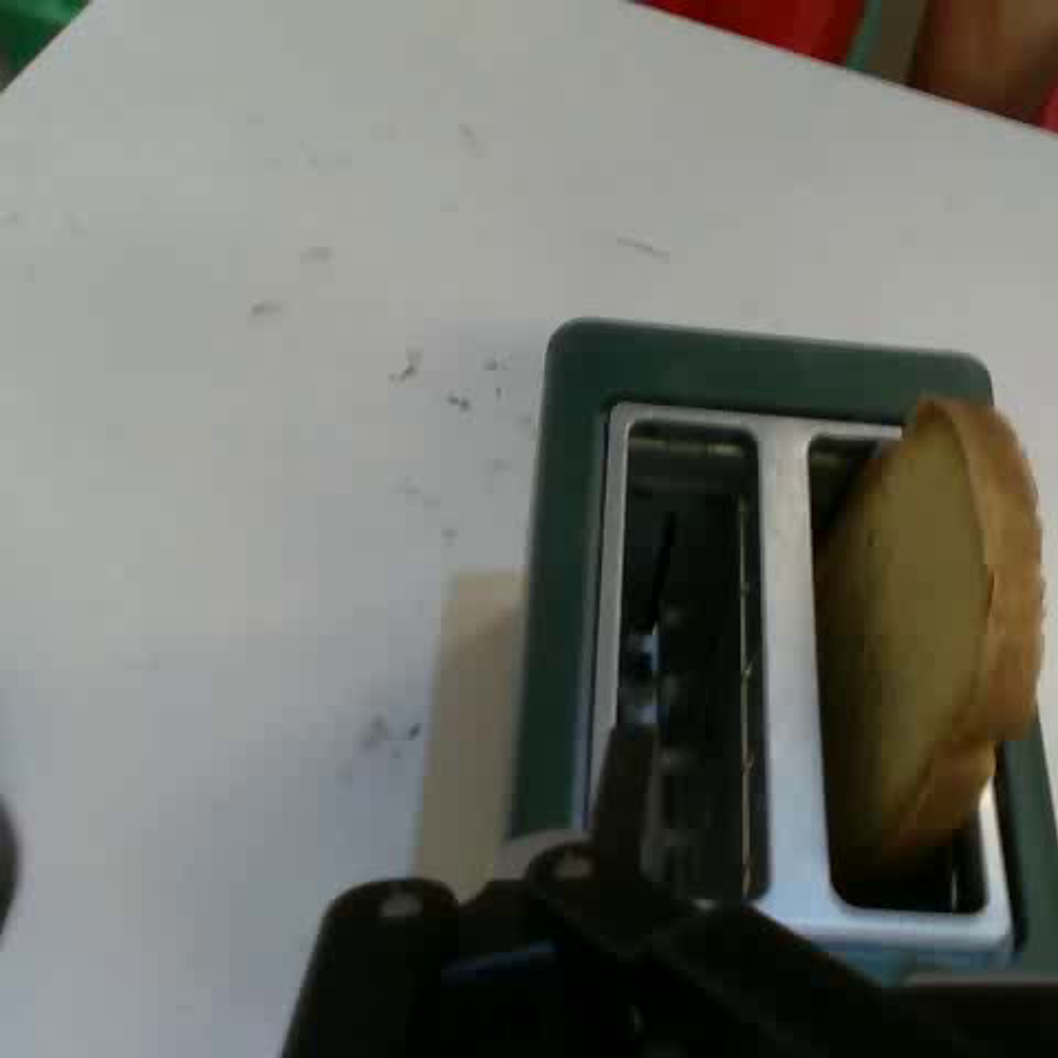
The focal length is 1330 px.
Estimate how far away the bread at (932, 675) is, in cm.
31.2
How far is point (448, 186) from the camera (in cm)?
59.9
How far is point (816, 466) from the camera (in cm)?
35.8
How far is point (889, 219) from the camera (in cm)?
62.6
